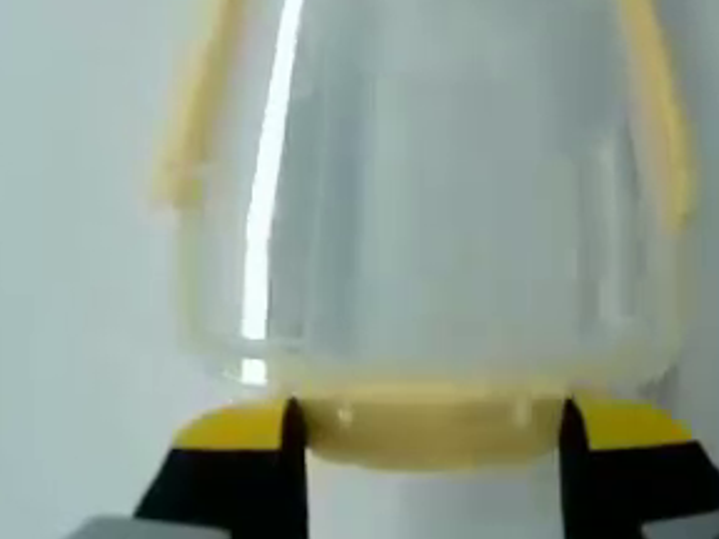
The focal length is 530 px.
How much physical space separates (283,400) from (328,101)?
141 mm

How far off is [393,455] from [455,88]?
0.158 meters

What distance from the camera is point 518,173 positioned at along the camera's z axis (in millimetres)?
205

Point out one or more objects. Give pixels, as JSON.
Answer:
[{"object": "clear plastic storage box", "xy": [425, 135]}]

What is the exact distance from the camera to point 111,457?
20.0 centimetres

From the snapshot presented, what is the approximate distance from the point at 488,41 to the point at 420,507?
20.1 centimetres

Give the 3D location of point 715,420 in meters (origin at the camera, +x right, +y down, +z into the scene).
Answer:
(0.142, 0.071, 0.177)

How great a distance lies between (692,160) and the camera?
20.0 cm

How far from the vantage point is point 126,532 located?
0.067 m

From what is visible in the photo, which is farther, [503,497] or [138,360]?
[138,360]

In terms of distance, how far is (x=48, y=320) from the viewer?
8.48 inches

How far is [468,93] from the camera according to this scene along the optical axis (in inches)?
8.38

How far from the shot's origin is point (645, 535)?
61mm

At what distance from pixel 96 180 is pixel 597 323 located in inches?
9.02

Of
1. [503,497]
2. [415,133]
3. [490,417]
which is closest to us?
[490,417]

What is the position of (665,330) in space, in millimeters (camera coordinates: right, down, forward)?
(120, 30, 185)

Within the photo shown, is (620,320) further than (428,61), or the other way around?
(428,61)

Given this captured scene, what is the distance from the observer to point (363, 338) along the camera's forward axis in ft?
0.644
